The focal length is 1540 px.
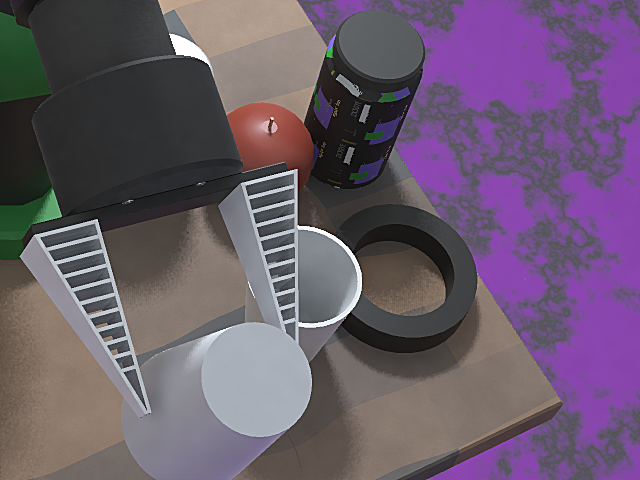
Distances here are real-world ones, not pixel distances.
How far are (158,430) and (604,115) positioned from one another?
162.7 centimetres

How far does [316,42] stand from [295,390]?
2.100ft

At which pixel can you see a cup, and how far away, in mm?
(217,402), 612 mm

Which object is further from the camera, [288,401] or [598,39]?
[598,39]

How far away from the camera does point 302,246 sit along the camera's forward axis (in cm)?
104.2

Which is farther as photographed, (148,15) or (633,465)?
(633,465)

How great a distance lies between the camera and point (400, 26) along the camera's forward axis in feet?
3.517

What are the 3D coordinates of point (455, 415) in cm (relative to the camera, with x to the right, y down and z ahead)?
(9.5, 12.3, 107.6)

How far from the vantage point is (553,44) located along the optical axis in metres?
2.245

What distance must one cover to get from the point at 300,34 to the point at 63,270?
60.6 centimetres

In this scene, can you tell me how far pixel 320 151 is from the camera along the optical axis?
112.5cm

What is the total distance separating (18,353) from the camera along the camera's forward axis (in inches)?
40.78

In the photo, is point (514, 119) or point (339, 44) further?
point (514, 119)

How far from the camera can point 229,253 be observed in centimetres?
110.9

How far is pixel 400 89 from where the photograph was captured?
3.472 ft

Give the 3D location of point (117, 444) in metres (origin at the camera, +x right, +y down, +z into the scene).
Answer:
(-0.133, 0.135, 1.016)

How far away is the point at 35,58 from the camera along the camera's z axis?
0.910 m

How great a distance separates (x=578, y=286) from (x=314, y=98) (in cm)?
100.0
